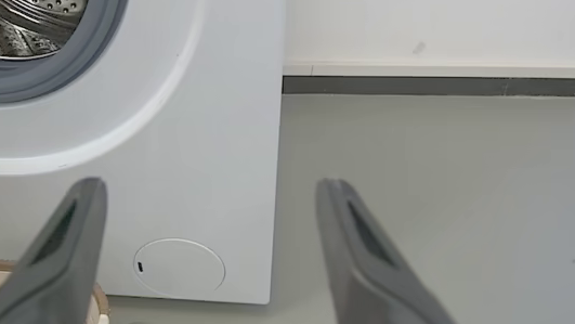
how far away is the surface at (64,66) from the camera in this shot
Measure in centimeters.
It's 49.4 cm away.
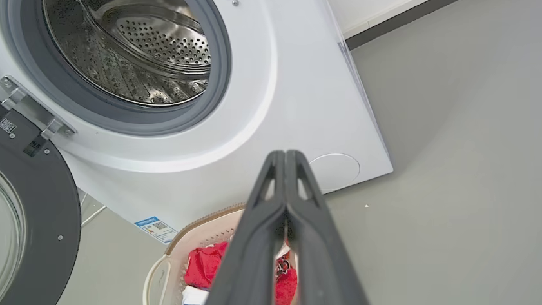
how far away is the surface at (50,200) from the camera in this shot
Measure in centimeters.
It's 55.6 cm away.
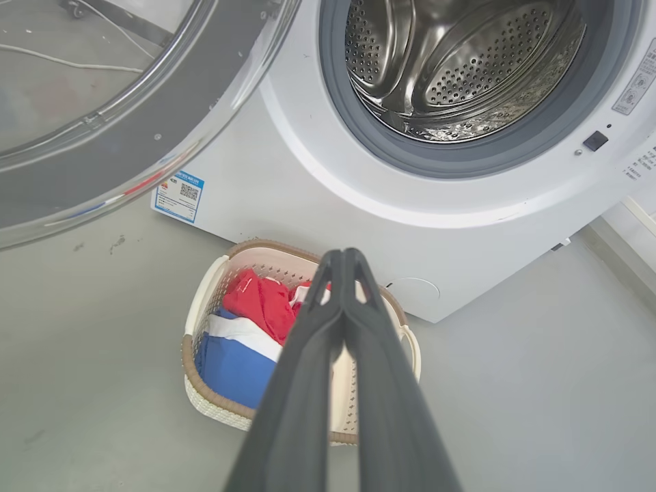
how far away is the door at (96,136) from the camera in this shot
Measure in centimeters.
It's 26.0 cm away.
